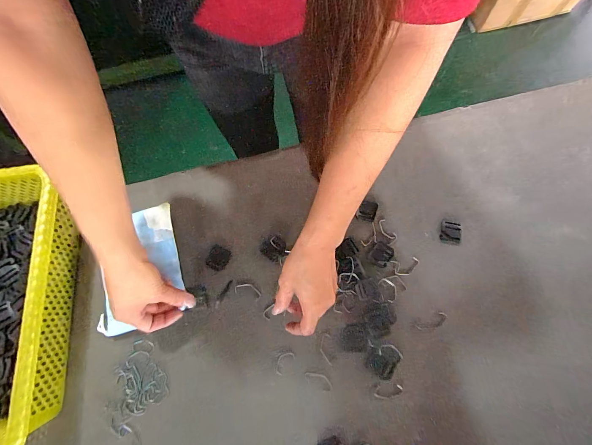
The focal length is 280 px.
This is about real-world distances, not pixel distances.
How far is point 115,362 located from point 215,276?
7.06 inches

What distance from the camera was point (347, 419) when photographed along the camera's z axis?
0.362m

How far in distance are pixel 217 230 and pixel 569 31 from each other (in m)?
1.749

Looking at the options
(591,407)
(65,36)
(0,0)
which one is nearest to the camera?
(0,0)

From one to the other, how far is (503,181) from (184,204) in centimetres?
50.3

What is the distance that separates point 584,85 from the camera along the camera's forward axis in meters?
0.472

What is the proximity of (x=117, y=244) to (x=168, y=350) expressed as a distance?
200mm

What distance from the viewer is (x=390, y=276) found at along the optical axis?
1.343ft

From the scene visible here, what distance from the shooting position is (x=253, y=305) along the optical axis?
407 millimetres

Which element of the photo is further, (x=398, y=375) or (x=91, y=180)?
(x=398, y=375)

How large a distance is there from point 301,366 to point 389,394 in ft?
0.389

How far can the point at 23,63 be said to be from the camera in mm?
221

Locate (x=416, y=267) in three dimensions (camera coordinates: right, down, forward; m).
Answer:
(0.174, 0.065, 0.411)

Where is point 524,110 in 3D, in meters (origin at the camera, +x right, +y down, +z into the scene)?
(0.378, -0.185, 0.470)

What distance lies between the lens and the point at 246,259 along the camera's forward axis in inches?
16.79

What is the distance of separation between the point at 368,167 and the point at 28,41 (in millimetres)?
293

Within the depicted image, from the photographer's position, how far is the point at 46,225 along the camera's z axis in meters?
0.370

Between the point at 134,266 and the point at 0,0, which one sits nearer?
the point at 0,0

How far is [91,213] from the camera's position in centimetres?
27.3

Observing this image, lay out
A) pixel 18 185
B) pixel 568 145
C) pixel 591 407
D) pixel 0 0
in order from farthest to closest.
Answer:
1. pixel 568 145
2. pixel 18 185
3. pixel 591 407
4. pixel 0 0

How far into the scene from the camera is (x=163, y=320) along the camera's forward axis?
35.6cm

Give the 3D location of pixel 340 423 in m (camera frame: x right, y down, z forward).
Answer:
(0.056, 0.257, 0.363)
